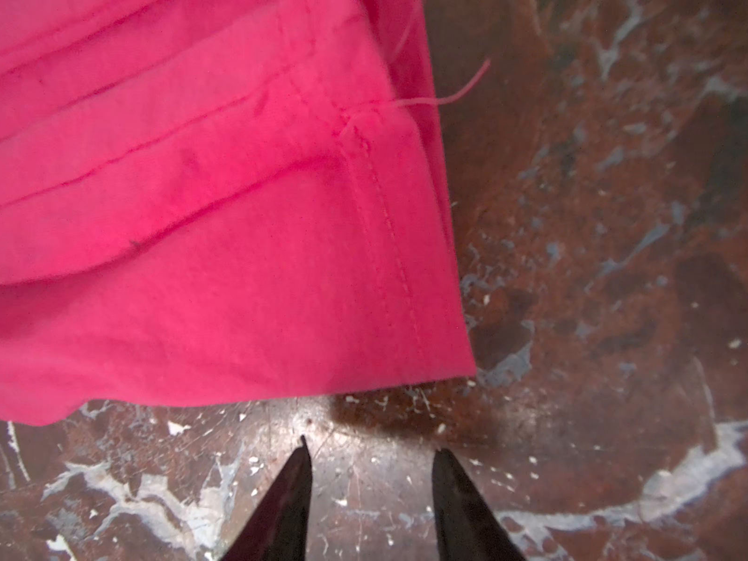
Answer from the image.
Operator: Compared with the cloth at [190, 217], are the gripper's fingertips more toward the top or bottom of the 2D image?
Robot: Bottom
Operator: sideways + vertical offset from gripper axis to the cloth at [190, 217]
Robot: Left: 2.0 inches, up: 2.4 inches
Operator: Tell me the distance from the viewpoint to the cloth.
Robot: 3.7 inches
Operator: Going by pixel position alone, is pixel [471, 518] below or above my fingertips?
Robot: Below
